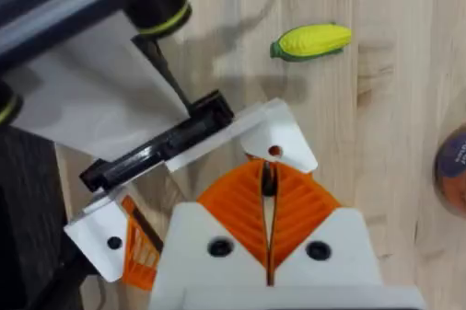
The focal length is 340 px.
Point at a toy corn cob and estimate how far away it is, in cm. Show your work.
Pixel: (313, 40)
Opposite edges: (270, 51), (351, 32)
Span in the image = √((351 − 270)² + (51 − 32)²) = 83 px
Actual span ≈ 9.2 cm
Depth = focal length × actual span ÷ span in the image = 340 × 9.2 ÷ 83 = 37.7 cm
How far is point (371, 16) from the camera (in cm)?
39.6
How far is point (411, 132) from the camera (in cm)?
43.5
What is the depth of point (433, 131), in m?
0.438
